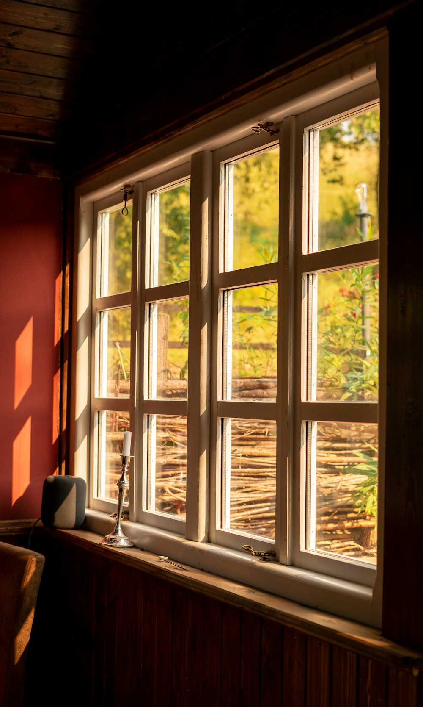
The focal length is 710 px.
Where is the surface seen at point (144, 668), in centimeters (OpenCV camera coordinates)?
(-23, 110, 245)

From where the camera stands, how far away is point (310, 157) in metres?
2.02

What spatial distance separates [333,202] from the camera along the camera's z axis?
1.95 m

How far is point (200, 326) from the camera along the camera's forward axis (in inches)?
95.2

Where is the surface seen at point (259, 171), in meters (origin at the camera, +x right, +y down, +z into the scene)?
(0.15, -0.58, 2.23)

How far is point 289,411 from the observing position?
2016 millimetres

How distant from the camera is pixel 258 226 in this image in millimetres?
2230

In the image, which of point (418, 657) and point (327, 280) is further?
point (327, 280)

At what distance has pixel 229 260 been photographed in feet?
7.79

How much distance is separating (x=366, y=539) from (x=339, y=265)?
719 millimetres

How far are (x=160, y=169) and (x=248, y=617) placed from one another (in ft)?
5.46

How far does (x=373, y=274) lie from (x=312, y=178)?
382 millimetres

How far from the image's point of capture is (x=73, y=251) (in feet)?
10.9

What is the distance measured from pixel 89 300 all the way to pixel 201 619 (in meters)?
1.64

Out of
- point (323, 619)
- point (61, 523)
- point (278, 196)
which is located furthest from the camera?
point (61, 523)

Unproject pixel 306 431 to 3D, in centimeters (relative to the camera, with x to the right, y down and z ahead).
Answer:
(27, 22, 200)

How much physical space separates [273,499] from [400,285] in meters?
0.82

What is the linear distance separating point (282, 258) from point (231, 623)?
1069 millimetres

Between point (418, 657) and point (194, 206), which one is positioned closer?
point (418, 657)

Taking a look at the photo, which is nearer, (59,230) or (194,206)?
(194,206)

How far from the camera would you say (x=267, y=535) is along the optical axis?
214 cm

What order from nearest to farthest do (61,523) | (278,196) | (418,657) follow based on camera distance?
1. (418,657)
2. (278,196)
3. (61,523)

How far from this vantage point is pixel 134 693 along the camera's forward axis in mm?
2504
